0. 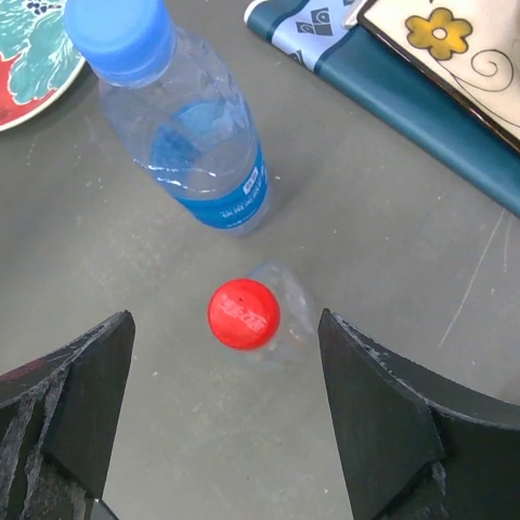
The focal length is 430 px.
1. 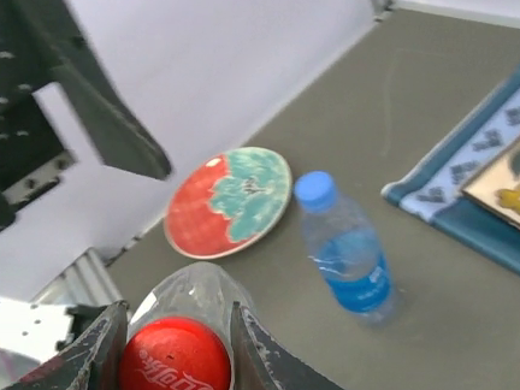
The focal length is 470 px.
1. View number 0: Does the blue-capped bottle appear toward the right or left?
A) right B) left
B)
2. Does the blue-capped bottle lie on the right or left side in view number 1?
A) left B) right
B)
